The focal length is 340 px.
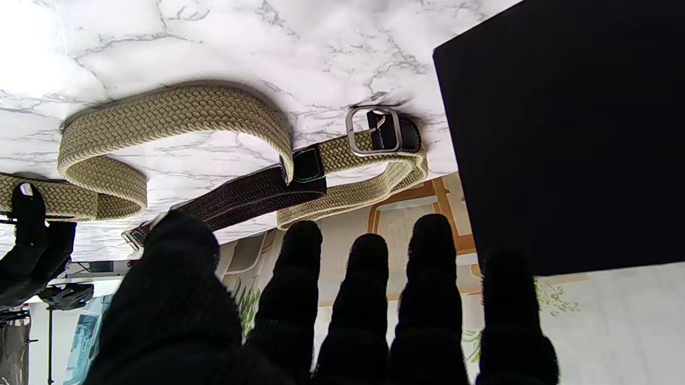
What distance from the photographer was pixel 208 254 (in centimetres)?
8.1

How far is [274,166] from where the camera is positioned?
37.9 centimetres

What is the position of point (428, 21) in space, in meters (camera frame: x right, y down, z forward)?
(0.048, -0.095, 0.189)

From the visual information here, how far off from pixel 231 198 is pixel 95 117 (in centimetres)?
19.4

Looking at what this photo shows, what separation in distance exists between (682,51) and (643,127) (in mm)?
34

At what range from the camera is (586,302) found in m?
0.464

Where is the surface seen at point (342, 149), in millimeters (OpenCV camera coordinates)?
(0, -41, 321)

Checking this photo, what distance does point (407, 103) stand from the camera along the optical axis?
28.1cm

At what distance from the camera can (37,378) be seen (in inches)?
95.26

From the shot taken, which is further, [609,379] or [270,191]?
[609,379]

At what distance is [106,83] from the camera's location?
0.673 feet

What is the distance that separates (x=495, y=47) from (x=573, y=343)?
46.3 cm

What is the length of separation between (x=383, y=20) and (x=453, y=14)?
0.039 meters

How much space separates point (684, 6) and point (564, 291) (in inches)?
17.43

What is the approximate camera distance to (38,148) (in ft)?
0.886

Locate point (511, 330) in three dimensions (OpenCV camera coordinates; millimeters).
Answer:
(55, 45, 109)

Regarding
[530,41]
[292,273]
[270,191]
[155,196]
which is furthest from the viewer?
[155,196]

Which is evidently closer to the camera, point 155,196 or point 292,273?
point 292,273

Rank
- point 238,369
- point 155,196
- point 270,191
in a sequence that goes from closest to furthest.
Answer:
1. point 238,369
2. point 270,191
3. point 155,196

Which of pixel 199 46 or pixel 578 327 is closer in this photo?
pixel 199 46

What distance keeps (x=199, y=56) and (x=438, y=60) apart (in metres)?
0.142

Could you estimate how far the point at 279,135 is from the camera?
27.0 cm

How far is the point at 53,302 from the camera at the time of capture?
1449 mm
